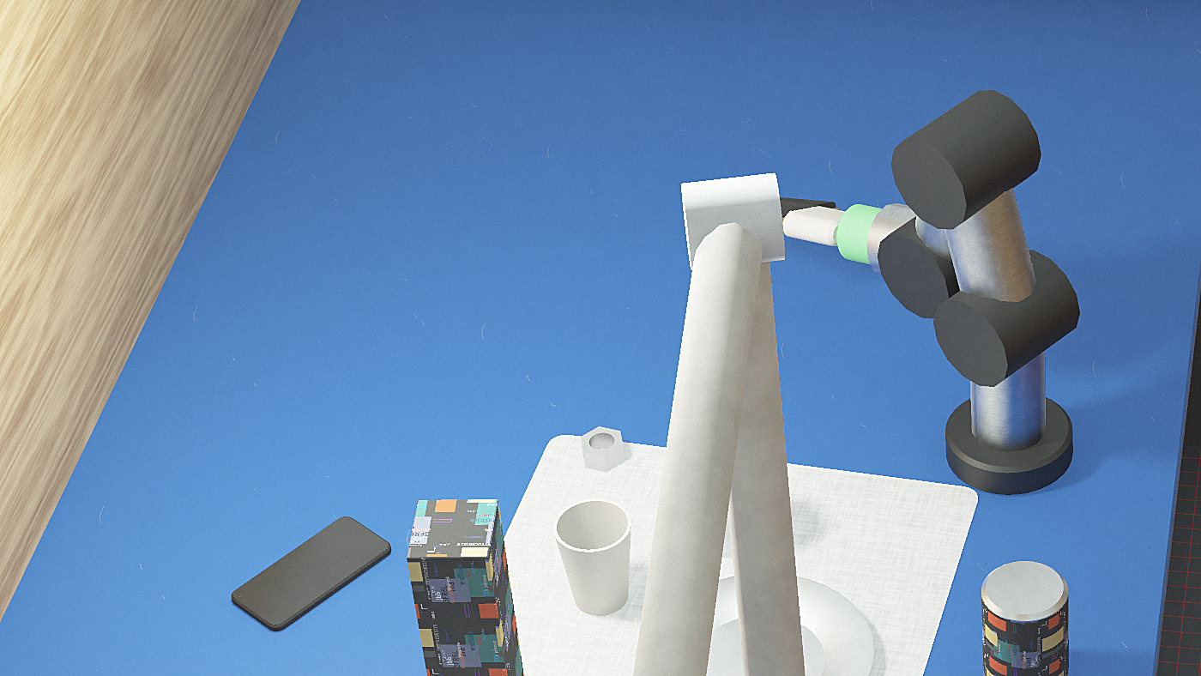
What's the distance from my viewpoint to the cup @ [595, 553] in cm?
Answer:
About 301 cm.
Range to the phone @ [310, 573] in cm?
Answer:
About 314 cm.
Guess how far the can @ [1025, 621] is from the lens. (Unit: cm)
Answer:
About 286 cm.
